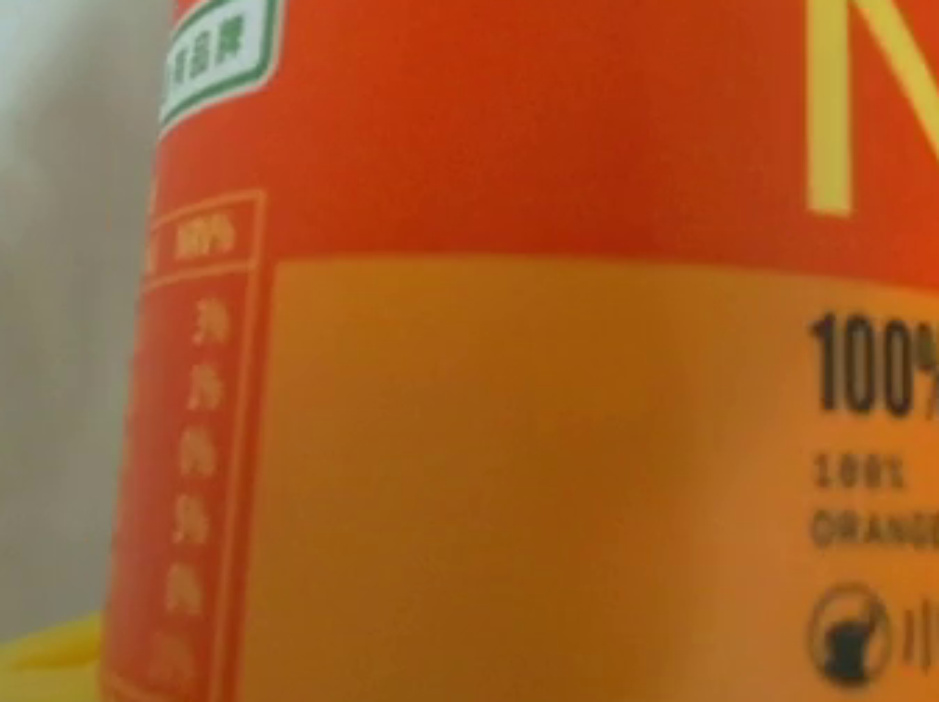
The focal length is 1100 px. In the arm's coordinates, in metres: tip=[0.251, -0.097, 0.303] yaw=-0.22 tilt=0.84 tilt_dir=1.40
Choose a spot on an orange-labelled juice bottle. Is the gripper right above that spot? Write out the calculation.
Orange-labelled juice bottle: pixel (586, 344)
Where the gripper would land: (561, 648)
Offset right in the image ≈ 0.004 m
Offset up in the image ≈ 0.013 m
Image right, in the arm's axes = (cos(yaw), sin(yaw)) = (cos(-0.22), sin(-0.22)) = (0.976, -0.218)
Image up, in the arm's axes = (-sin(yaw), cos(yaw)) = (0.218, 0.976)
Move = offset right * image right + offset up * image up = 0.004 * (0.976, -0.218) + 0.013 * (0.218, 0.976) = (0.007, 0.012) m
Goal = tip + move = (0.251, -0.097) + (0.007, 0.012) = (0.258, -0.085) m
Distance to move = sqrt(0.007^2 + 0.012^2) = 0.014 m
Lined up (within 0.02 m)? 0.014 < 0.02, so yes
